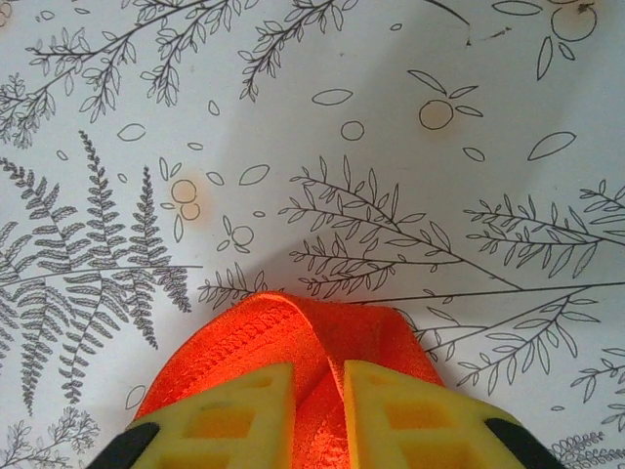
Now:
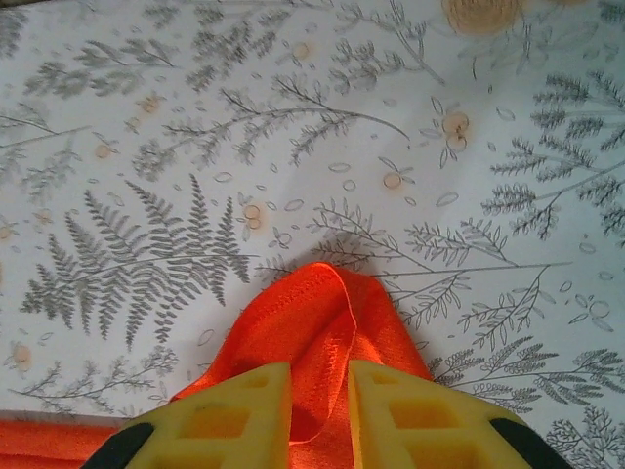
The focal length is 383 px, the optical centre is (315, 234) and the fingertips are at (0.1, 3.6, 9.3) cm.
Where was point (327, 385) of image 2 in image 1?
out of view
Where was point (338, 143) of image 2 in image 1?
[326, 48]
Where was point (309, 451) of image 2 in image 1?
out of view
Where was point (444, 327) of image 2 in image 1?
[544, 392]
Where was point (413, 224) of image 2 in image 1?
[481, 199]
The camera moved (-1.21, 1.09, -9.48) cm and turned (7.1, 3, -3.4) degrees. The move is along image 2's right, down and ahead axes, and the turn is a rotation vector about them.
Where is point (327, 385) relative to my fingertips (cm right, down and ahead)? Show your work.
Same point in image 1: out of view, so can't triangulate
Depth by eye ≈ 18.2 cm
Right of the camera = (x - centre x) * depth / focal length = (327 - 315) * 18.2 / 383 = 0.6 cm
Down from the camera = (y - centre y) * depth / focal length = (385 - 234) * 18.2 / 383 = 7.2 cm
From the fingertips = (right, down, depth) - fingertips = (0.6, 7.2, 18.2) - (0.1, 3.6, 9.3) = (0.5, 3.6, 8.9) cm
Between the fingers? no
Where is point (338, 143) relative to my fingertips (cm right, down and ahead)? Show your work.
Same point in image 1: (326, 48)
Lens distortion: small
Corrected for the turn = (326, 48) rotated by (-7.1, -3, 3.4) degrees = (315, 104)
Parallax in y = 104 - 143 = -39 px
Pixels from centre = 104 - 234 = -130 px
Depth = (focal length * move down - pixels from centre * move ahead) / parallax = (383 * 1.09 - (-130) * (-9.48)) / (-39) = (417.47 - 1232.4) / (-39) = -814.93 / (-39) = 20.9 cm
Right of the camera = (x - centre x) * depth / focal length = (338 - 315) * 20.9 / 383 = 1.3 cm
Down from the camera = (y - centre y) * depth / focal length = (143 - 234) * 20.9 / 383 = -5.0 cm
From the fingertips = (right, down, depth) - fingertips = (1.3, -5.0, 20.9) - (0.1, 3.6, 9.3) = (1.2, -8.6, 11.6) cm
Between the fingers? no
